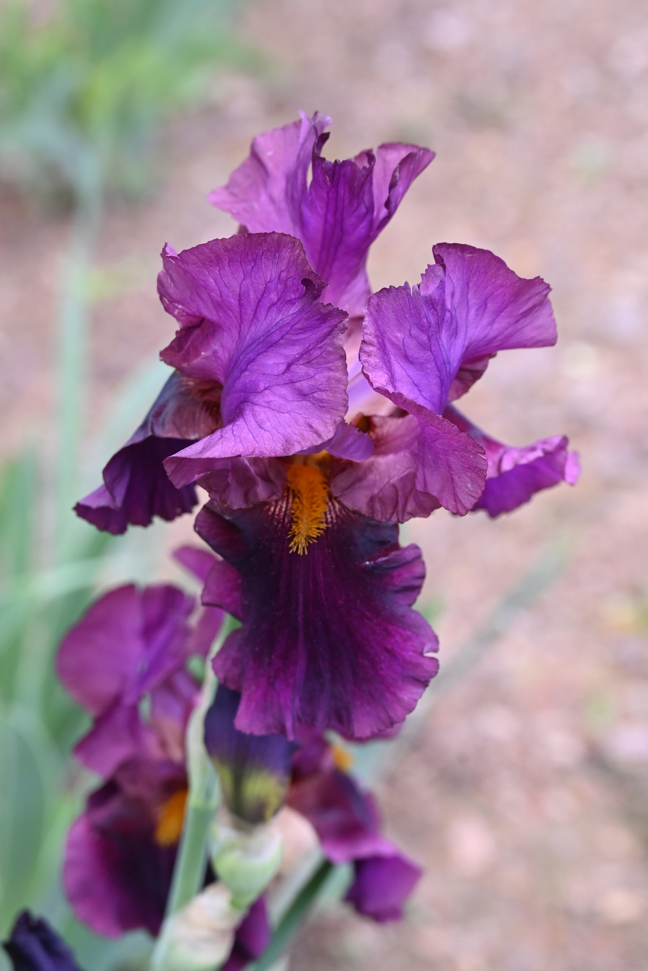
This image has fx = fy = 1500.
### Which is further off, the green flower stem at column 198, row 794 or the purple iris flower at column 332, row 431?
I'd go with the green flower stem.

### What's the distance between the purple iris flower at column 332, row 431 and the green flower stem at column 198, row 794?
Somewhere around 0.108 metres.

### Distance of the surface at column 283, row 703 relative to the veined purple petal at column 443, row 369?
Just about 0.083 metres.

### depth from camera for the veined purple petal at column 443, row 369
About 0.335 metres from the camera.

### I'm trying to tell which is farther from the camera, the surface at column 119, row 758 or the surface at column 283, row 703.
The surface at column 119, row 758, I'd say.

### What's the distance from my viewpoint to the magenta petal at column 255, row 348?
The depth is 0.331 metres.

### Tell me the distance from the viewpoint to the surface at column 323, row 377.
Maybe 0.321 metres.

